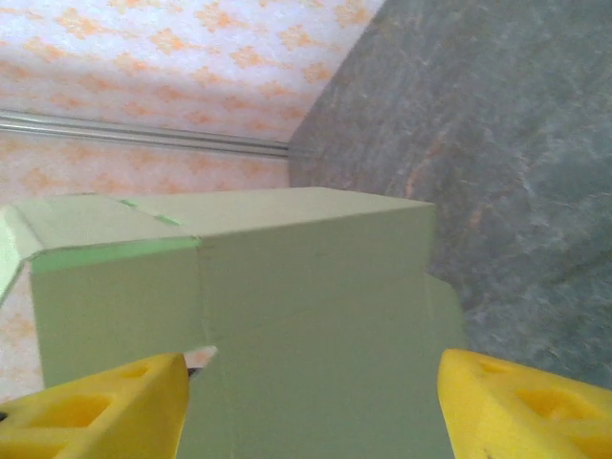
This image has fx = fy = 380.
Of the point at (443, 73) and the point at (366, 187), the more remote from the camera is the point at (366, 187).
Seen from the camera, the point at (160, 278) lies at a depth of 0.121 m.
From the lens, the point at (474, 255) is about 0.356 m away.
